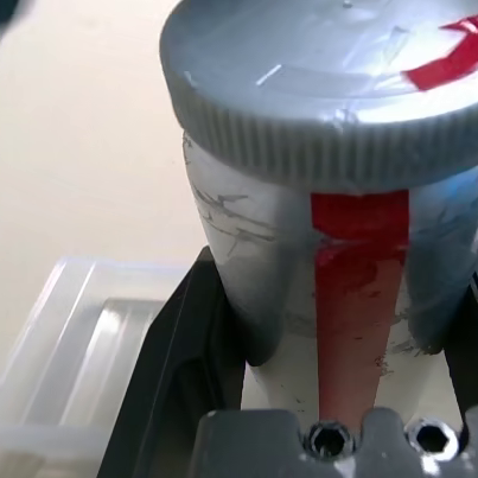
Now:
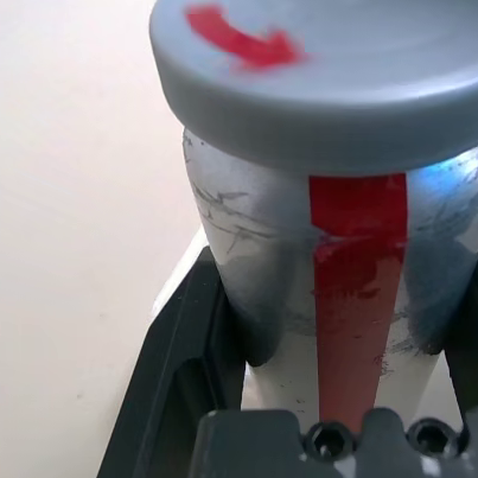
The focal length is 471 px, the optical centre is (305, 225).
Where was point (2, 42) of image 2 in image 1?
out of view
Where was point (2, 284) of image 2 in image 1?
out of view
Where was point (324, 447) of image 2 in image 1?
on the gripper
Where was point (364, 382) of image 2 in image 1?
on the gripper
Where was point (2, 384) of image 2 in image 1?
out of view
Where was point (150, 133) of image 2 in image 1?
out of view
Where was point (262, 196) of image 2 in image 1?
moved
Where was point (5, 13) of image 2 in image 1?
out of view
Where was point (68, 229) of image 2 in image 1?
out of view
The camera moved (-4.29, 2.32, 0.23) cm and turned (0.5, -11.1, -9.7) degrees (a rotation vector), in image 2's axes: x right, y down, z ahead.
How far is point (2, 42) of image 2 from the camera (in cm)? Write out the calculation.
Match in image 1: out of view, so can't triangulate
Depth ≈ 43.2 cm
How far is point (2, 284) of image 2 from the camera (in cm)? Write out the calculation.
Match in image 1: out of view, so can't triangulate
Depth ≈ 25.3 cm
